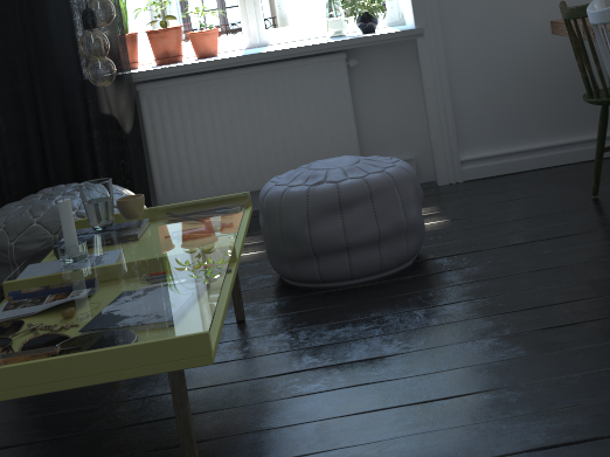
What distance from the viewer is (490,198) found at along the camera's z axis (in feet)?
14.9

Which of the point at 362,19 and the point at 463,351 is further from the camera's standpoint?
the point at 362,19

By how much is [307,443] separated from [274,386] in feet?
1.32

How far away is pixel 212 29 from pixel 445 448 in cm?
312

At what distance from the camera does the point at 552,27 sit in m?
4.58

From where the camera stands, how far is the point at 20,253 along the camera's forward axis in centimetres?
402

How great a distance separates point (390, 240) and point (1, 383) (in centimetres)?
177

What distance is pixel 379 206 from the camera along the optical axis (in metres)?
3.59

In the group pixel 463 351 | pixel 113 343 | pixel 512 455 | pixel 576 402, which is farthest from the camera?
pixel 113 343

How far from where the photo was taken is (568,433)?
228 cm

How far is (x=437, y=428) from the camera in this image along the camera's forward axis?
7.98ft

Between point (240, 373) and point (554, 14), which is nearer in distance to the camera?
point (240, 373)

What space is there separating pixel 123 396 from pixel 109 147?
6.71ft

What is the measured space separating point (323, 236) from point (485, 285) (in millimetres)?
582

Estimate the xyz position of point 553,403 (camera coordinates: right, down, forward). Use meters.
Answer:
(0.58, 0.40, 2.44)

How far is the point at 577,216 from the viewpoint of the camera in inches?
157

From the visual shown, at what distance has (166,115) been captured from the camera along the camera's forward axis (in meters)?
4.93

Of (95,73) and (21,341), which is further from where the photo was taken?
(21,341)

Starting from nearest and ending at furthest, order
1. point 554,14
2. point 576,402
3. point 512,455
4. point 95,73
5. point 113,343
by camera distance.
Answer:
point 512,455
point 576,402
point 95,73
point 554,14
point 113,343

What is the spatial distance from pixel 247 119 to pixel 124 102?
23.0 inches

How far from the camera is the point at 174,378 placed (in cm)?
217

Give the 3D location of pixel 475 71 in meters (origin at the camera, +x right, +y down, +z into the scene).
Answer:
(0.81, -0.74, 4.85)

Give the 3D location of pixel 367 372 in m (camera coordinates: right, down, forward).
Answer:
(0.17, 0.38, 2.84)
